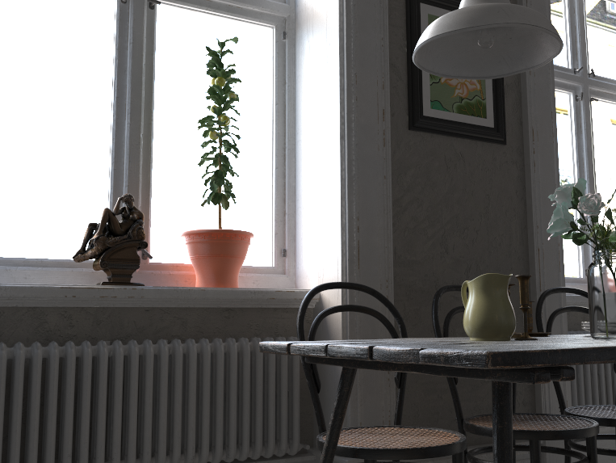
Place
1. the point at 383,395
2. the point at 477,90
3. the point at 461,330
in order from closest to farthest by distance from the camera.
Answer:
1. the point at 383,395
2. the point at 461,330
3. the point at 477,90

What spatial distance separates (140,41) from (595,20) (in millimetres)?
8557

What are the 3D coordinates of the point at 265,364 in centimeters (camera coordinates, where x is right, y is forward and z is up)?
(-15, 260, -48)

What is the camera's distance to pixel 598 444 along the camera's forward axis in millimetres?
3425

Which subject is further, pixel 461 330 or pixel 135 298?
pixel 461 330

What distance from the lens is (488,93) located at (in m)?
3.06

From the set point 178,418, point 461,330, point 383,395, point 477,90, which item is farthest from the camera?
point 477,90

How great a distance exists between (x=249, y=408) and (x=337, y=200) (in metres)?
0.81

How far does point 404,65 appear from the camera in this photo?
9.43 feet

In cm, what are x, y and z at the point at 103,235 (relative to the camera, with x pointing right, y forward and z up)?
(-69, 247, -1)

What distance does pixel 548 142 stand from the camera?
125 inches

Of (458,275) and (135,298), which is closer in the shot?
(135,298)

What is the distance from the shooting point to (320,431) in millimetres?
2206

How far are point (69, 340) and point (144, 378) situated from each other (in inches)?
10.7

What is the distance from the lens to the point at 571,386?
3369 mm

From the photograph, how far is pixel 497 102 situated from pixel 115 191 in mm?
1641

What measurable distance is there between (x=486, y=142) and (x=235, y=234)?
1.19 metres

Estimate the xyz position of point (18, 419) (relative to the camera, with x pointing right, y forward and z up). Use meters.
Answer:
(-0.86, 2.16, -0.56)

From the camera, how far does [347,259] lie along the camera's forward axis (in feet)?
8.59

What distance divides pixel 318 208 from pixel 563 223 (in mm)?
1167

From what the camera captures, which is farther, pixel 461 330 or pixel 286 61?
pixel 286 61

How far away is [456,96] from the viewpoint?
117 inches

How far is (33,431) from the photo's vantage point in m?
2.18
